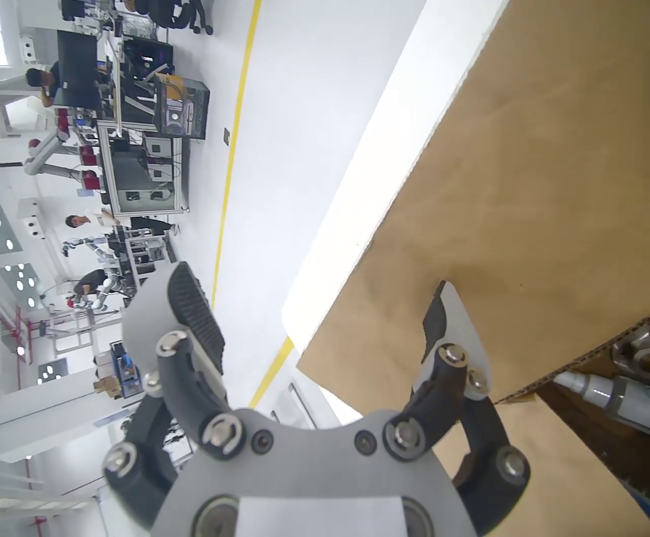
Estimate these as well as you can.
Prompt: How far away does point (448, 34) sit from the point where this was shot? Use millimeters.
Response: 247 millimeters.

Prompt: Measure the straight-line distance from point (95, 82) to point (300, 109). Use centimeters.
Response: 234.2 centimeters.

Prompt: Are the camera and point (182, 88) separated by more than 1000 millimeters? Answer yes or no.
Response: Yes.

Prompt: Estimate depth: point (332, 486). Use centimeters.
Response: 5.0 centimeters.

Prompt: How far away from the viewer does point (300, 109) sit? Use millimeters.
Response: 1325 millimeters.

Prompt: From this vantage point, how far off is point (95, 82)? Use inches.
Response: 82.2 inches.

